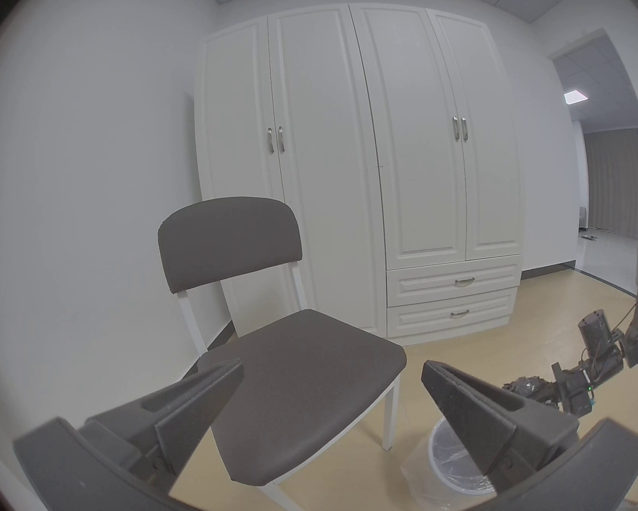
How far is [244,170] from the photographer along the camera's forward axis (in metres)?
0.801

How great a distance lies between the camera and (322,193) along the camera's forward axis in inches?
31.57

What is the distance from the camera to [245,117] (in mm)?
744

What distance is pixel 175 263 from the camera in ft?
1.332

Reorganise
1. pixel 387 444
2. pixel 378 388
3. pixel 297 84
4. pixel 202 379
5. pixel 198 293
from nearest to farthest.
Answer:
pixel 202 379
pixel 378 388
pixel 387 444
pixel 297 84
pixel 198 293

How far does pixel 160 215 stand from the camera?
80.7cm

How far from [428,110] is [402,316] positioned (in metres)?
0.954

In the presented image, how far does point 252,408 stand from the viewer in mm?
274

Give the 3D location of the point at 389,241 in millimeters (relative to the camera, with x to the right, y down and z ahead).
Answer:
(300, -63, 823)

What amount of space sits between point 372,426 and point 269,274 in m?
0.751

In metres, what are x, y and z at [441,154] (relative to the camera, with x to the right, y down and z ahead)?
(0.515, -0.440, 0.712)

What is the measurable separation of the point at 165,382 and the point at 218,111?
123.6 centimetres

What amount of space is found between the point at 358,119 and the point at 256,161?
0.455 metres

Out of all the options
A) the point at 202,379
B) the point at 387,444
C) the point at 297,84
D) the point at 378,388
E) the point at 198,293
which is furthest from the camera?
the point at 198,293

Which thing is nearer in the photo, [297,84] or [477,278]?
[297,84]

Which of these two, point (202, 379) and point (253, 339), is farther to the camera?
point (253, 339)

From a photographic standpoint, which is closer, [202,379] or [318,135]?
[202,379]

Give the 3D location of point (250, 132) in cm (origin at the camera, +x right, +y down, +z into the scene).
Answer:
(-29.8, -52.8, 75.9)

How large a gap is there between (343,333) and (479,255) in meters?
0.806

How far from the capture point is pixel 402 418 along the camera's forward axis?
0.555 m

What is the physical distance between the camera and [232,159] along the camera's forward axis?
2.603 feet

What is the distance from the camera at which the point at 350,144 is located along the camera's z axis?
74.4 centimetres

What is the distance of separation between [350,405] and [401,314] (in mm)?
725
